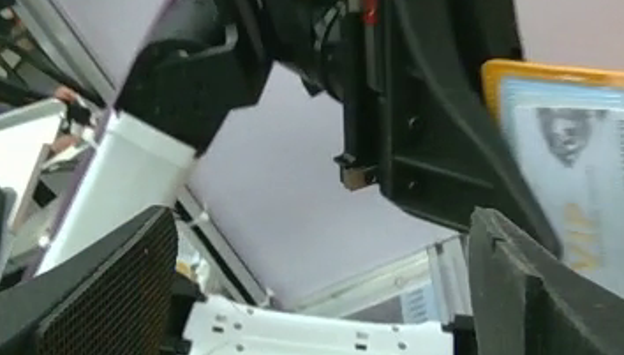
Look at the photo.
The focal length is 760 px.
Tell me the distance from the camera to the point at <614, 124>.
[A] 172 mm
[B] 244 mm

[B] 244 mm

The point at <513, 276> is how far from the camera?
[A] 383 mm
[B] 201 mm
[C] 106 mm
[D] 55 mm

[C] 106 mm

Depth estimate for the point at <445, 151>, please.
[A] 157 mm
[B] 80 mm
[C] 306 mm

[C] 306 mm

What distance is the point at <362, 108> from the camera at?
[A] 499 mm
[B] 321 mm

[B] 321 mm

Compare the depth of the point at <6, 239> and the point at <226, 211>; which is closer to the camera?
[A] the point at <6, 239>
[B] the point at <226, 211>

[A] the point at <6, 239>

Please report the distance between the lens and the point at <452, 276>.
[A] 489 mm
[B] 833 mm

[B] 833 mm

